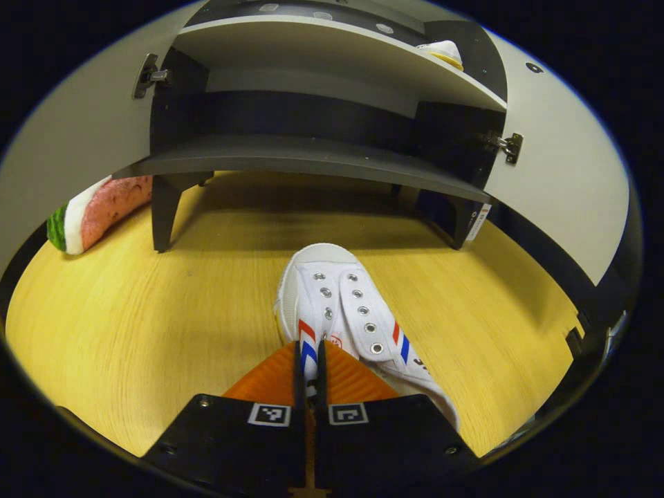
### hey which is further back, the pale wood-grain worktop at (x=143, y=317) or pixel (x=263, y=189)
Pixel (x=263, y=189).

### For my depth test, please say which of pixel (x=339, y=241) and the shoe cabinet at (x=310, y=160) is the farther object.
Pixel (x=339, y=241).

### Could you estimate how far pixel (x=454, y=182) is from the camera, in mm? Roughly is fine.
267 millimetres.

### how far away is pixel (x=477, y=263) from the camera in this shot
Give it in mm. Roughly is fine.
345 millimetres.

